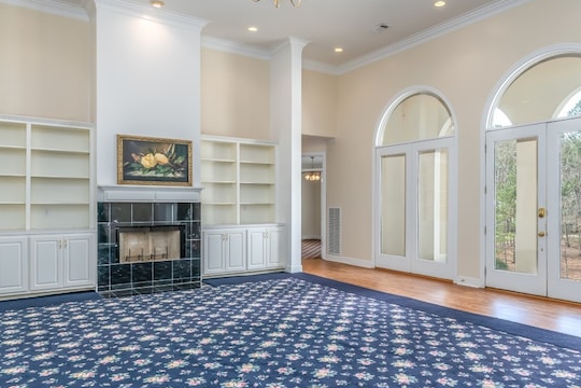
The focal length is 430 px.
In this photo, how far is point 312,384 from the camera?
2925 mm

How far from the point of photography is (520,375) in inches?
120

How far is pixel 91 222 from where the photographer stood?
6.43 meters

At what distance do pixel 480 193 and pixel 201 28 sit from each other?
5.18 m

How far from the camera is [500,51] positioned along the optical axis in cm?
617

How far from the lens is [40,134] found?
6280 mm

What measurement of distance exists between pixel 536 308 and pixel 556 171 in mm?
1814

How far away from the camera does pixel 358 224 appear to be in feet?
28.7

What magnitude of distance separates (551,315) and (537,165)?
2059 mm

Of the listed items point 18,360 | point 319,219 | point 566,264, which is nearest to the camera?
point 18,360

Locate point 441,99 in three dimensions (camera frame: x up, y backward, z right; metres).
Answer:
(1.58, -7.14, 2.54)

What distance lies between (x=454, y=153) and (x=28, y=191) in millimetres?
6258

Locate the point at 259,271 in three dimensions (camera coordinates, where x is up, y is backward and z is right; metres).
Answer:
(-1.39, -7.78, -0.55)

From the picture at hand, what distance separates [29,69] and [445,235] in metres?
6.80

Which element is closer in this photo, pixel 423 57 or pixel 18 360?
pixel 18 360

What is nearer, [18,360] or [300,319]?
[18,360]

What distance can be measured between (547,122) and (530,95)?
1.60 ft

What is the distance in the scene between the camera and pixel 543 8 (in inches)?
222

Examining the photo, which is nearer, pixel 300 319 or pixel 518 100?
pixel 300 319

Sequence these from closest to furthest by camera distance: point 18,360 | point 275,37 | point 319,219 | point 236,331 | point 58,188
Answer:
1. point 18,360
2. point 236,331
3. point 58,188
4. point 275,37
5. point 319,219

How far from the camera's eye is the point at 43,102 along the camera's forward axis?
648 centimetres

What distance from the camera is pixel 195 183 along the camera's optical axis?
7.05 metres

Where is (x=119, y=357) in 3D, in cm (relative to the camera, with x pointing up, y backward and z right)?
(-132, -351, -137)
